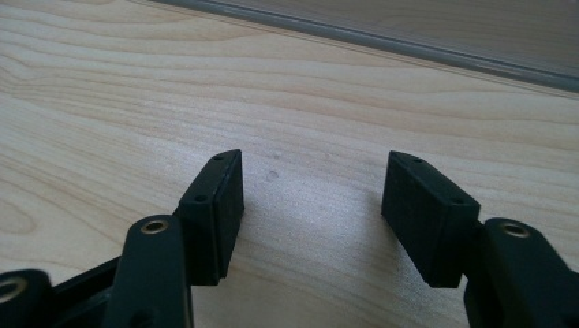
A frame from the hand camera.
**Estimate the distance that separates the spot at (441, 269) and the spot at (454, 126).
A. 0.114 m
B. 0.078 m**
B

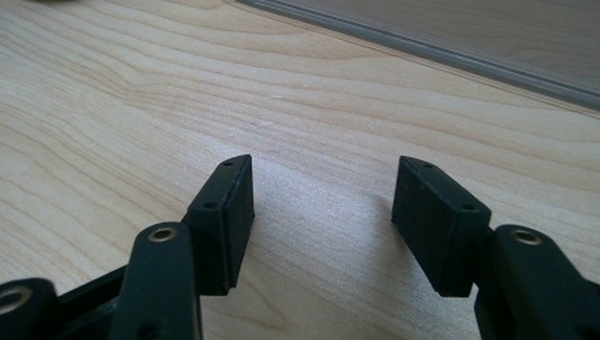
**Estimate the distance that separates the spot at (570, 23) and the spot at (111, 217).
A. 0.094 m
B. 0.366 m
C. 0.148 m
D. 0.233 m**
D

